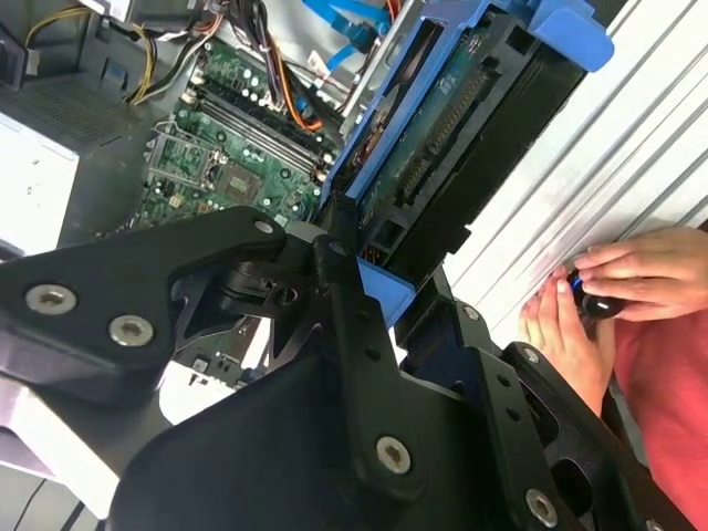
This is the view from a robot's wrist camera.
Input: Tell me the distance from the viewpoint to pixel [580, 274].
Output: Approx. 48.2 centimeters
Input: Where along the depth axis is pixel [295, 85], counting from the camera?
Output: Approx. 37.5 centimeters
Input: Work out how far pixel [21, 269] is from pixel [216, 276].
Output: Approx. 4.0 centimeters
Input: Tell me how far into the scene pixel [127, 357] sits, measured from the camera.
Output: Approx. 6.5 centimeters
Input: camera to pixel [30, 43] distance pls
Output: Approx. 35.6 centimeters
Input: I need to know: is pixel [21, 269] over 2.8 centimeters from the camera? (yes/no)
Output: Yes
